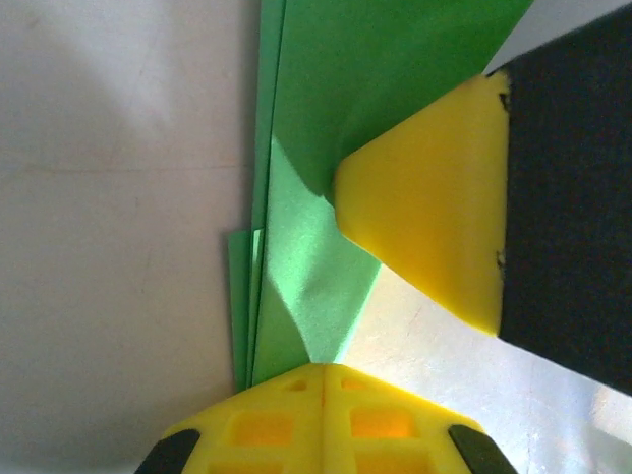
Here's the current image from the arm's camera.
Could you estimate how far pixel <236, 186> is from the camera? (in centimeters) 7.3 cm.
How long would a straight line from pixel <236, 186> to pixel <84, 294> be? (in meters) 0.030 m.
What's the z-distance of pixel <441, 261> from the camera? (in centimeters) 5.8 cm.
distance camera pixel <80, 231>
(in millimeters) 60 mm.
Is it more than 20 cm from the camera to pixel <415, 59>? Nope.
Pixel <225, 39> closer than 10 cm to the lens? Yep.
